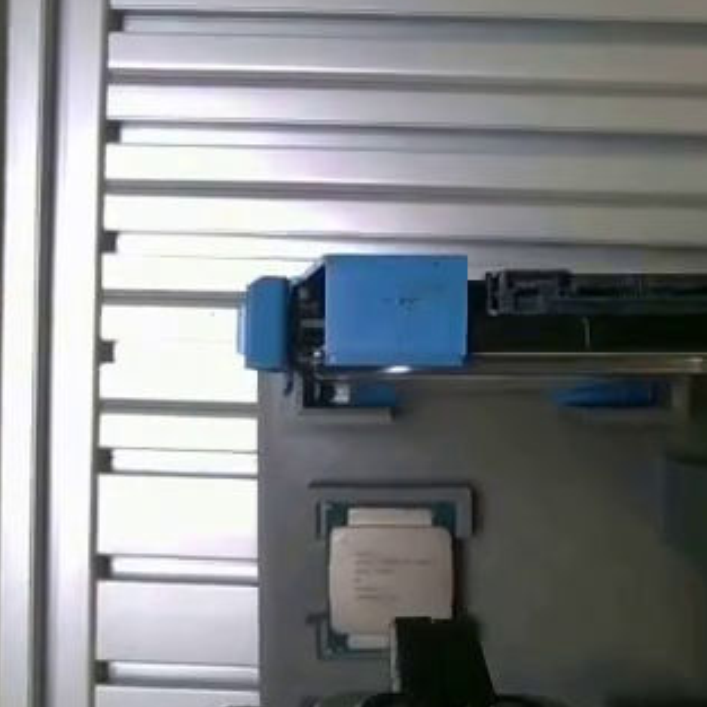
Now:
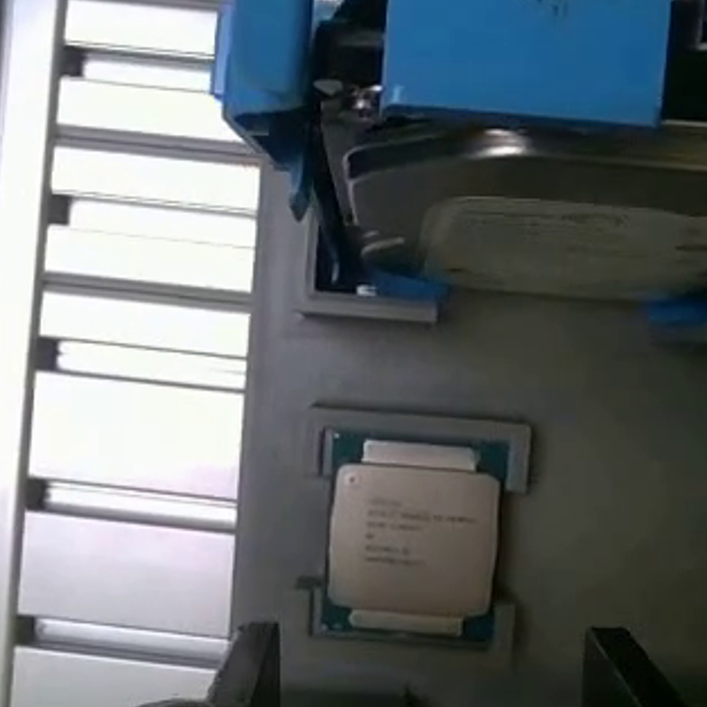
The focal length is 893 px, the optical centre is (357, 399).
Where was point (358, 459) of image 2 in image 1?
[345, 523]
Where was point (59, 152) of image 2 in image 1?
[105, 309]
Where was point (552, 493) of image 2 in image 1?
[493, 536]
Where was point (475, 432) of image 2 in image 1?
[430, 496]
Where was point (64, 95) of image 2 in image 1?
[106, 267]
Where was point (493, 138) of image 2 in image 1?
[388, 366]
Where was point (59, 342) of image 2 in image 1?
[113, 450]
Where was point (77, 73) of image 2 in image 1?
[114, 249]
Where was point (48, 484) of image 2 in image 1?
[111, 558]
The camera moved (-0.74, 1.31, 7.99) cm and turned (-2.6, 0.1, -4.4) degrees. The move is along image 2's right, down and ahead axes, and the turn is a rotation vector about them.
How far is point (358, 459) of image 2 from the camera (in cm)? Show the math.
Match in image 1: (345, 523)
Lens distortion: small
Without the rotation = (345, 523) rotated by (2.6, -0.1, 4.4) degrees = (336, 481)
Disparity in x = 336 − 358 = -22 px
Pixels from centre = 336 − 357 = -21 px
Depth = (focal length × move right − pixels from centre × move ahead) / disparity = (893 × (-0.74) − (-21) × 7.99) / (-22) = (-660.82 − (-167.79)) / (-22) = -493.03 / (-22) = 22.4 cm
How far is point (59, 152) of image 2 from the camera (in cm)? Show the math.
Match in image 1: (105, 309)
Lens distortion: small
Without the rotation = (105, 309) rotated by (2.6, -0.1, 4.4) degrees = (111, 249)
Disparity in y = 249 − 152 = 97 px
Pixels from centre = 249 − 399 = -150 px
Depth = (focal length × move down − pixels from centre × move ahead) / disparity = (893 × 1.31 − (-150) × 7.99) / 97 = (1169.83 − (-1198.5)) / 97 = 2368.33 / 97 = 24.4 cm
